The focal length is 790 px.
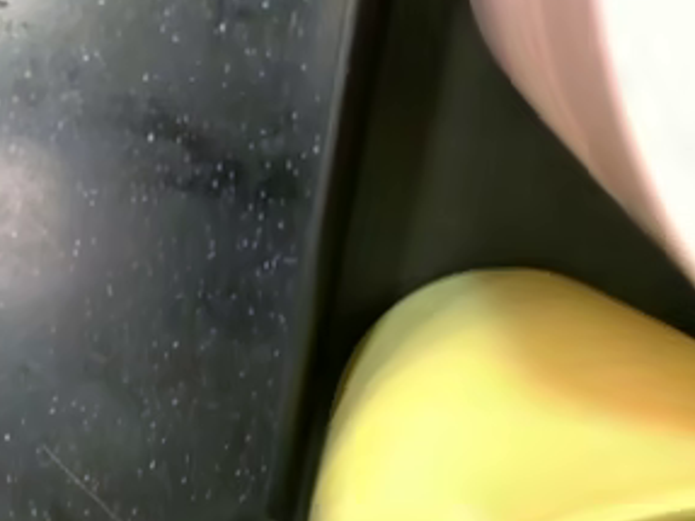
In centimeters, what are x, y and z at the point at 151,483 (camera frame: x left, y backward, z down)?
(4.0, -15.2, 4.5)

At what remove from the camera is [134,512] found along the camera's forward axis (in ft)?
0.50

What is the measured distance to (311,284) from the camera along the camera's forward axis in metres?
0.14

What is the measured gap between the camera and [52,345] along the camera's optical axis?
0.14 metres

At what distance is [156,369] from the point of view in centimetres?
14.5

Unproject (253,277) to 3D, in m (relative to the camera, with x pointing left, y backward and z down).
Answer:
(0.017, -0.141, 0.003)

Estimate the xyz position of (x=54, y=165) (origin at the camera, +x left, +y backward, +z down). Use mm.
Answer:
(51, -133, -16)

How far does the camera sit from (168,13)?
0.13 metres

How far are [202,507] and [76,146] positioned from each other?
75 millimetres

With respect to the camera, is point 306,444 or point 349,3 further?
point 306,444

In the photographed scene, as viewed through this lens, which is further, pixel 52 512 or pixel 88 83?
pixel 52 512

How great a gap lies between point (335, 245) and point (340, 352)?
2.0 cm

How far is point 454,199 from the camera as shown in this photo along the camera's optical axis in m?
0.14

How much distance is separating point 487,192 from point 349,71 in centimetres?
3.2

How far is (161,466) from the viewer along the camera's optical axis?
151 mm

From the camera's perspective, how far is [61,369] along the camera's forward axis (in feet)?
0.47

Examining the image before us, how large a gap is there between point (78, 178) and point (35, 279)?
2.1cm

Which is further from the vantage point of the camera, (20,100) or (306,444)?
(306,444)

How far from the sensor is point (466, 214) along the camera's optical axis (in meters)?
0.14
